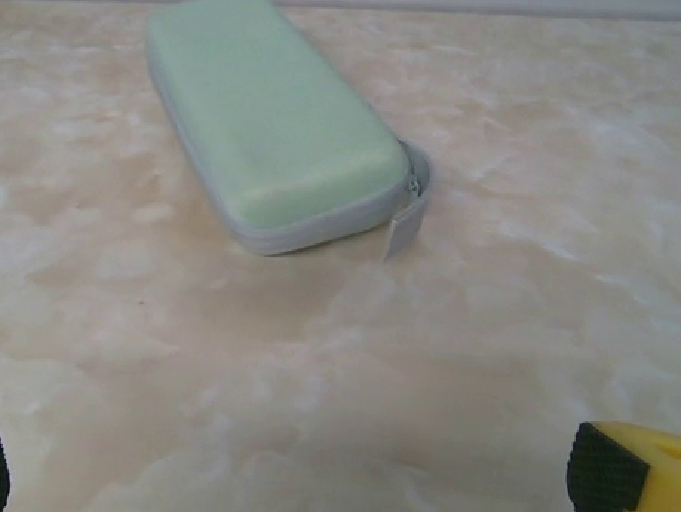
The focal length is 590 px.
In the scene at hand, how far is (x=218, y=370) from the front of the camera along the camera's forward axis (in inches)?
8.10

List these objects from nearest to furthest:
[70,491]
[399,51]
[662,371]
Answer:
[70,491], [662,371], [399,51]

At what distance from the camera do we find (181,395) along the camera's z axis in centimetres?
19.8

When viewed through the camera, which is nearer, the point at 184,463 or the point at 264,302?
the point at 184,463

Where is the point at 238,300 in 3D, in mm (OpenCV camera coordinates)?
(-40, 17, 227)

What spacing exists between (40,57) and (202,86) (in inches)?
7.08

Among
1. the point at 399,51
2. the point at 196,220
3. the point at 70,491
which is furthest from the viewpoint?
the point at 399,51

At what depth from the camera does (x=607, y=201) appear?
270 millimetres

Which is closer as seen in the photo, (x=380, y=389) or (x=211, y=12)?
(x=380, y=389)

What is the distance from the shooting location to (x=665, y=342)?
0.219m

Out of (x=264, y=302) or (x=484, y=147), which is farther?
(x=484, y=147)

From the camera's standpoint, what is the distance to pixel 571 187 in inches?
10.85

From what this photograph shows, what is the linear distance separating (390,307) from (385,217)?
37 mm

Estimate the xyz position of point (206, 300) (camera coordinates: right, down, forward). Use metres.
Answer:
(-0.052, 0.017, 0.226)

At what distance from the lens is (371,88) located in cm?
33.1

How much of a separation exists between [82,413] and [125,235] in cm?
8.5

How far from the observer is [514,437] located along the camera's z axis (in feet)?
0.633

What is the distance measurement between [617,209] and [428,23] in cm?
19.2

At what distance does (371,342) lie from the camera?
0.707 feet

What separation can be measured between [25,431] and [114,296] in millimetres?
60

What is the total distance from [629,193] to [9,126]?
0.317m

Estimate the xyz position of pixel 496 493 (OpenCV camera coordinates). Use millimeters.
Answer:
(46, 71, 181)

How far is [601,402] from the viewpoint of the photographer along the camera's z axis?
202 mm
